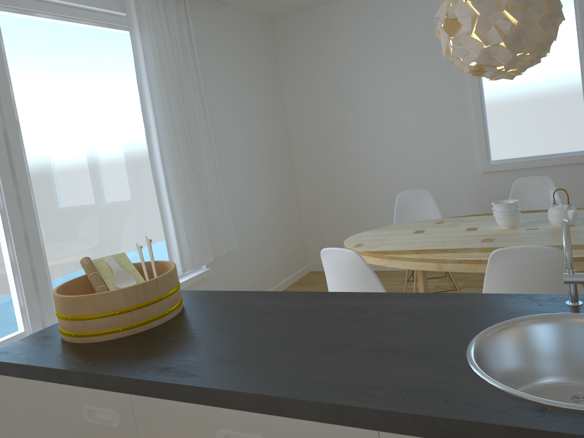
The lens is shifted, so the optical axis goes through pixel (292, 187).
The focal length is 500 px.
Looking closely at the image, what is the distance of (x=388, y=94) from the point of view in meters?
4.81

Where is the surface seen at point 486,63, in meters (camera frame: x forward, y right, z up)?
(2.60, 1.00, 0.64)

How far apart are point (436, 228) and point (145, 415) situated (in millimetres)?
2483

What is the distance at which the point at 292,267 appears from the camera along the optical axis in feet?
17.0

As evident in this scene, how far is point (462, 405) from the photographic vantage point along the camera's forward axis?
84 cm

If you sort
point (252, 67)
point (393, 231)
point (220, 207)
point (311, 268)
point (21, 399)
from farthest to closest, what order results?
point (311, 268) > point (252, 67) > point (220, 207) > point (393, 231) > point (21, 399)

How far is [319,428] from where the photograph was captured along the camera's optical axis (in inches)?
36.6

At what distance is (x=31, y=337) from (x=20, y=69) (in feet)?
6.10

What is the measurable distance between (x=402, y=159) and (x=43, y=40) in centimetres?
320

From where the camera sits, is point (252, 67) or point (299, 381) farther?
point (252, 67)

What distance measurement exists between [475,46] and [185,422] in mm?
2233

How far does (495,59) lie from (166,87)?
7.30ft

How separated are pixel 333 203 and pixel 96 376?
4.15m

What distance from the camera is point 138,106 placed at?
363 centimetres

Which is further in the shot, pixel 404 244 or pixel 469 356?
pixel 404 244

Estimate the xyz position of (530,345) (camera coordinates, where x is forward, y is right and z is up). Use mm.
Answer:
(1131, 535, -354)

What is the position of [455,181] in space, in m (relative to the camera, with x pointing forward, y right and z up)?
(4.64, 1.51, 0.05)

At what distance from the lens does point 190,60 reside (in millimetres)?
3953

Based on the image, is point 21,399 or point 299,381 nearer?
point 299,381

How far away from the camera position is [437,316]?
4.05 ft

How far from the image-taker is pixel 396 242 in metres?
3.06

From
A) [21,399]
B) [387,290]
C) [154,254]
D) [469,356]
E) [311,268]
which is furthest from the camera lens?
[311,268]

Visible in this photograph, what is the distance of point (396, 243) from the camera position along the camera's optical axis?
3045 mm
